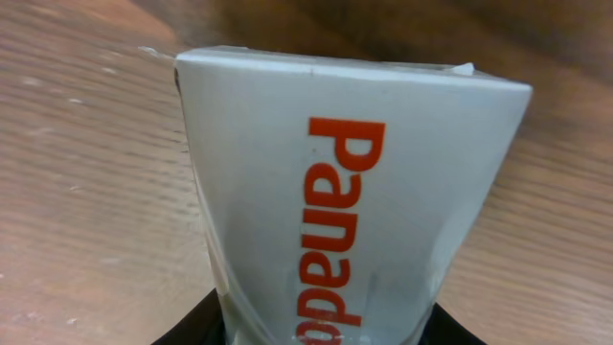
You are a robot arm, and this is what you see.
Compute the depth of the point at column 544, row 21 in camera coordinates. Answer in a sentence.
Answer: The camera is 7.3 centimetres from the point at column 544, row 21.
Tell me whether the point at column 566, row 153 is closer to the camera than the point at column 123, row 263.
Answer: Yep.
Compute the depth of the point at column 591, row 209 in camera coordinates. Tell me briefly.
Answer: Maybe 9.4 centimetres.
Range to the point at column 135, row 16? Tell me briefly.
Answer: Estimated at 7.7 centimetres.
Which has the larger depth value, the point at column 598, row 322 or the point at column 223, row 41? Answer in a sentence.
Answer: It's the point at column 598, row 322.
